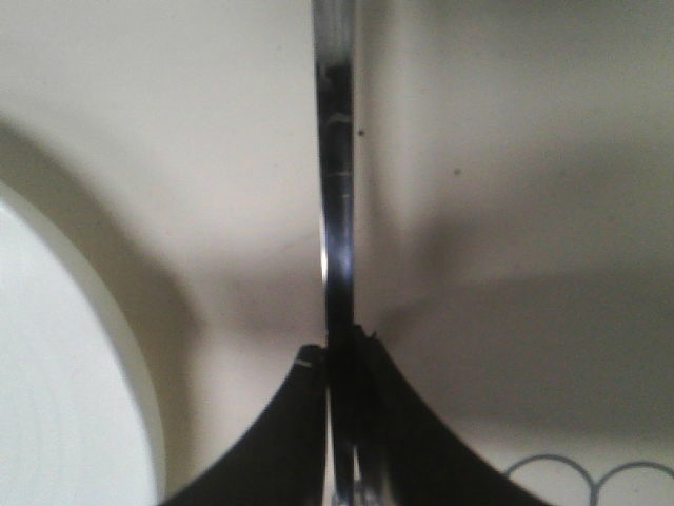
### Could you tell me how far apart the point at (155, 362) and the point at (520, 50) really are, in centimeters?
Around 12.3 cm

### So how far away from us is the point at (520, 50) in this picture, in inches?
Around 4.5 in

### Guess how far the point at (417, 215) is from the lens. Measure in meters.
Around 0.126 m

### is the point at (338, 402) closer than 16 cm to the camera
Yes

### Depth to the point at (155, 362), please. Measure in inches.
Around 5.8 in

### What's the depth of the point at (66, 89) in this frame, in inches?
Around 5.4 in

